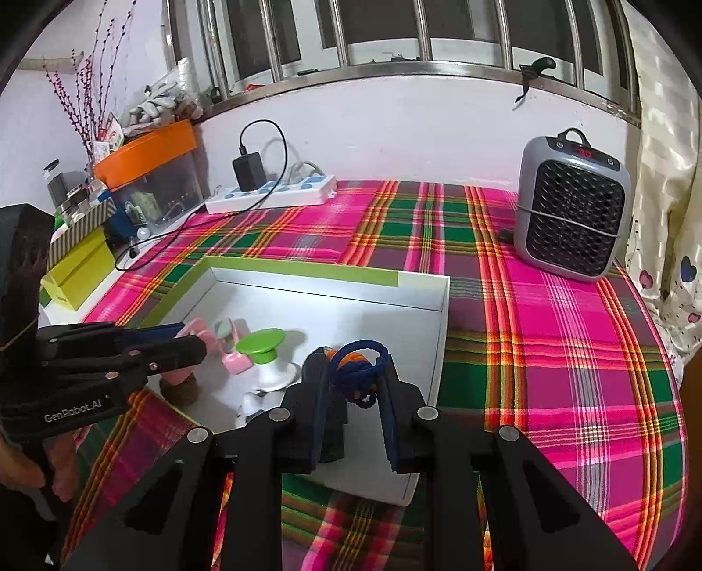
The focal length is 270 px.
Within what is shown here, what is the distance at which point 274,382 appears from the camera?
0.160m

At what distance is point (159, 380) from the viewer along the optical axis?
16.0cm

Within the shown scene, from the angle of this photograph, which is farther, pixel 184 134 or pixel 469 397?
pixel 184 134

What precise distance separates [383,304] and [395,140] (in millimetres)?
338

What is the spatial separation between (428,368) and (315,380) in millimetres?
97

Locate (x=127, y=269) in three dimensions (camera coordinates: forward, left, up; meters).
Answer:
(0.361, 0.399, 0.045)

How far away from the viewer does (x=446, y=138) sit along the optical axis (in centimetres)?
37.6

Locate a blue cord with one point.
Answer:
(358,367)

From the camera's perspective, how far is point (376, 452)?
0.133m

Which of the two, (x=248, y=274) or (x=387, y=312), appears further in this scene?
(x=248, y=274)

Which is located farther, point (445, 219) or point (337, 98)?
point (337, 98)

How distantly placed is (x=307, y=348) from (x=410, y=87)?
0.423 meters

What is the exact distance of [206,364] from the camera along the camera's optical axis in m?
0.194

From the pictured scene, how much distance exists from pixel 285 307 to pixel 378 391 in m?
0.152

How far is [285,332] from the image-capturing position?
8.31 inches

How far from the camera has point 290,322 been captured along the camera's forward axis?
219mm

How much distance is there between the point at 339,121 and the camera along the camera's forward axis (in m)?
0.412

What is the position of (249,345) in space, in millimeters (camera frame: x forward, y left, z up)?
(159, 62, -32)
